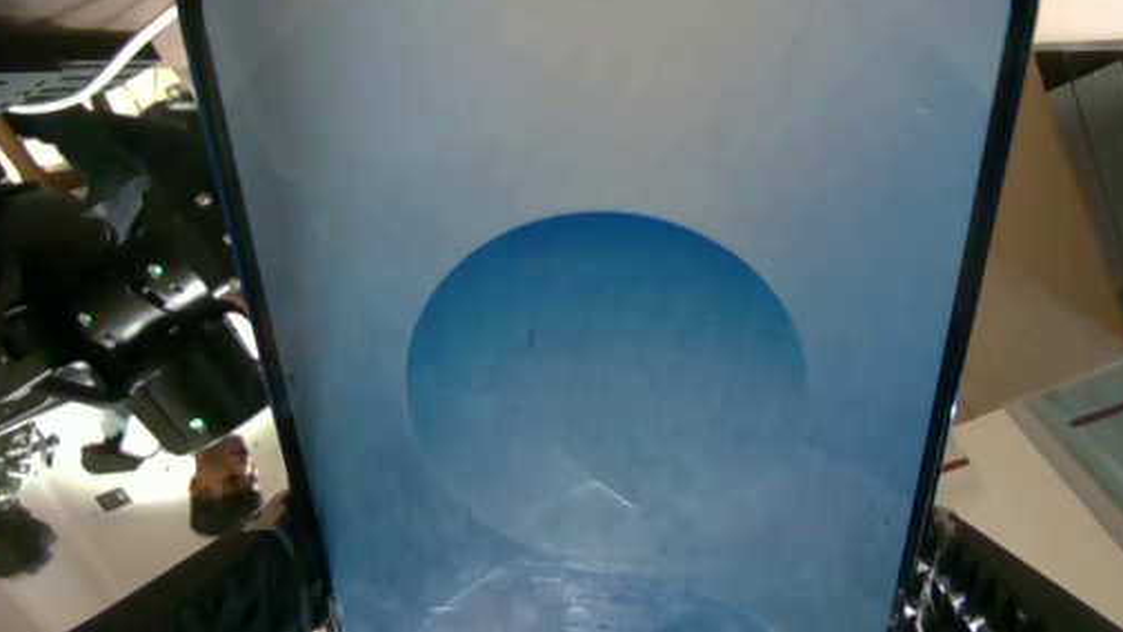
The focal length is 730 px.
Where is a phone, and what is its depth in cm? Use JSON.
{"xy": [610, 119], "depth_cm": 6.5}
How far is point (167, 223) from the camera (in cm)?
35.1
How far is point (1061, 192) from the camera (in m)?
0.834
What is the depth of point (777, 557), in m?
0.084
